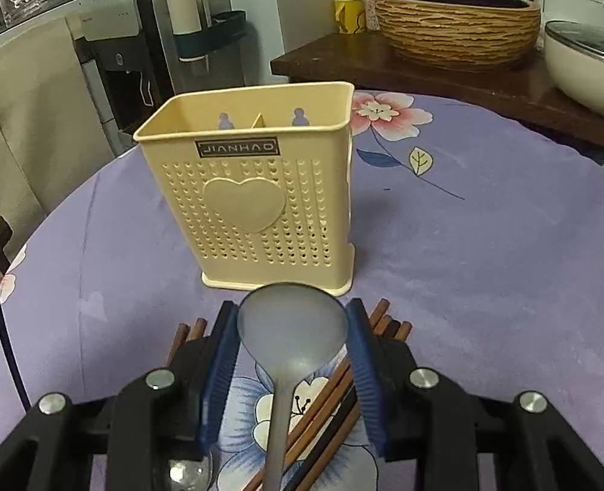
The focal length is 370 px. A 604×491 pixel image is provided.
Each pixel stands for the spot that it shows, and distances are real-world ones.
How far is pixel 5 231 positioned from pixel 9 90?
546 mm

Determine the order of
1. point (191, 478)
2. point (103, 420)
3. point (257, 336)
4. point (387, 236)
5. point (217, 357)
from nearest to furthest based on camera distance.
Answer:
point (103, 420)
point (217, 357)
point (257, 336)
point (191, 478)
point (387, 236)

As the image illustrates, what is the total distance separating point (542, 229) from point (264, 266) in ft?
0.870

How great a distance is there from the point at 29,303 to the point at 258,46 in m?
0.818

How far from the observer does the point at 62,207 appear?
0.449 m

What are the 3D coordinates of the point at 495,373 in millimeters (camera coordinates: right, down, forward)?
(135, 91, 225)

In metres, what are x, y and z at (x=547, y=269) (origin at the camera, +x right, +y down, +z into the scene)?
(0.214, 0.025, 0.274)

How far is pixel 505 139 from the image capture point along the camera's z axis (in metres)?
0.424

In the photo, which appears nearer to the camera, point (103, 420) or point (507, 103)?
point (103, 420)

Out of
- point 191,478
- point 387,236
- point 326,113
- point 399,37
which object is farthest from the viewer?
point 399,37

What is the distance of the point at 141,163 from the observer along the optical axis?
0.494 m

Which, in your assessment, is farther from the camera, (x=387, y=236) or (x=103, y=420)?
(x=387, y=236)

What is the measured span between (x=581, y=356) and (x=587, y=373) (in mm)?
15

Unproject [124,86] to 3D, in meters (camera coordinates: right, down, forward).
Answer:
(-0.498, -0.435, 0.887)

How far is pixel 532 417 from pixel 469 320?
218mm

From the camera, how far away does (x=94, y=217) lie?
16.52 inches

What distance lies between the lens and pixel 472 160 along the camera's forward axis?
40.5 centimetres

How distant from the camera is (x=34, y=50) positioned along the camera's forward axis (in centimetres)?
70.0

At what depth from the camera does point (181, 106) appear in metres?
0.264

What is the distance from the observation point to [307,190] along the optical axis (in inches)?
8.98

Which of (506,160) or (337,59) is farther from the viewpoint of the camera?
(337,59)

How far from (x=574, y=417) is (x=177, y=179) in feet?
1.046

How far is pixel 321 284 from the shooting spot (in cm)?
29.8
